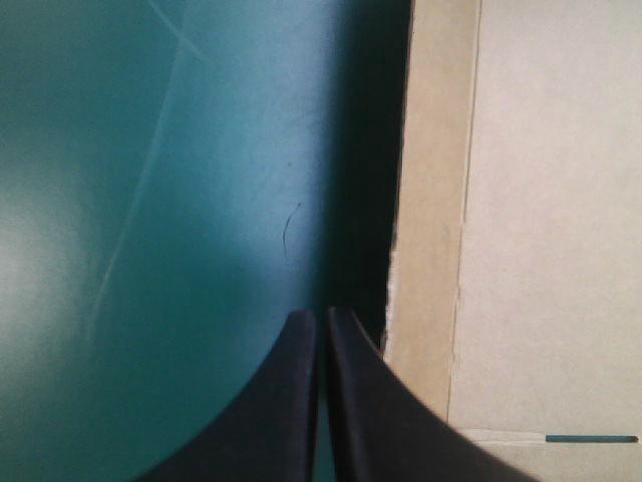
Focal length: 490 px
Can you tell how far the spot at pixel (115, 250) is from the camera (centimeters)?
22.7 centimeters
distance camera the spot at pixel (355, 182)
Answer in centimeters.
25.3 centimeters
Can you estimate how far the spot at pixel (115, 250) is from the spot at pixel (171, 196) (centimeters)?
3.5 centimeters
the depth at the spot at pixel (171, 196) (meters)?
0.233 meters
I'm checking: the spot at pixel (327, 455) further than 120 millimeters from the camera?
yep
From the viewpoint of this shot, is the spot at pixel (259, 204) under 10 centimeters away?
nope
